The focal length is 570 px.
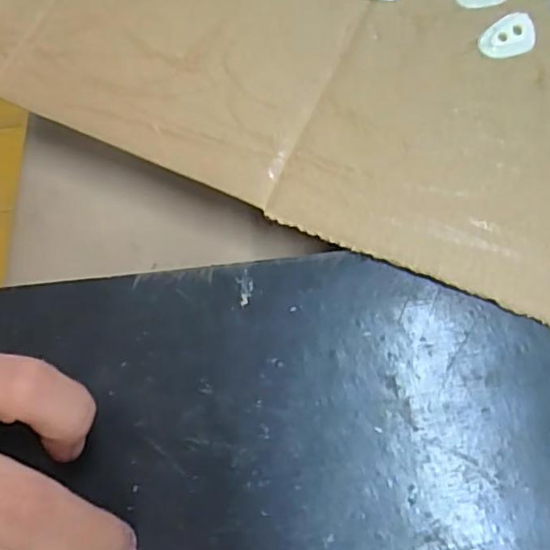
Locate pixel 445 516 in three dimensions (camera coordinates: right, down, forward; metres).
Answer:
(0.049, 0.070, 0.167)

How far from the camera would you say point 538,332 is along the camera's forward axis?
0.183 meters

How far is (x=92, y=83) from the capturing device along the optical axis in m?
0.220

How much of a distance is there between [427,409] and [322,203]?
0.077 m

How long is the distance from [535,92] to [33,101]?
0.626 ft

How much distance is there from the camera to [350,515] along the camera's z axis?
16.9 centimetres

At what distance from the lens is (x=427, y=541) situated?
0.542 feet

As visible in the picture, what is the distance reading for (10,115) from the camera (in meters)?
1.152

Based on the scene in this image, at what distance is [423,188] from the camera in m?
0.202

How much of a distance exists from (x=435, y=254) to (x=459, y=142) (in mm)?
46

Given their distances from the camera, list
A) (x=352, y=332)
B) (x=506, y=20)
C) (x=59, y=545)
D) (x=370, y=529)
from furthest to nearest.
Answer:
(x=506, y=20), (x=352, y=332), (x=370, y=529), (x=59, y=545)

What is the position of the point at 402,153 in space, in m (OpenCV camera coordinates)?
(0.047, -0.045, 0.207)

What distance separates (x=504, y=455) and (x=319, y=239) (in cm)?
8.9

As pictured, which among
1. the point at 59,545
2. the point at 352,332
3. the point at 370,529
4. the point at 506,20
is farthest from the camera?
the point at 506,20

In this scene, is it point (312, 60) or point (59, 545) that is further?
point (312, 60)

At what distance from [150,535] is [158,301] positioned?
7.2 cm

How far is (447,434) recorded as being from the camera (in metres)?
0.175

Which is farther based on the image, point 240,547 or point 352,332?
point 352,332

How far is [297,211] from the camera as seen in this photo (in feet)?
0.660

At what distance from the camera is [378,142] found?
0.209 metres

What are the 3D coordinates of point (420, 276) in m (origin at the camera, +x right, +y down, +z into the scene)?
(0.049, 0.001, 0.192)

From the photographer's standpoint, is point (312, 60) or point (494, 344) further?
point (312, 60)
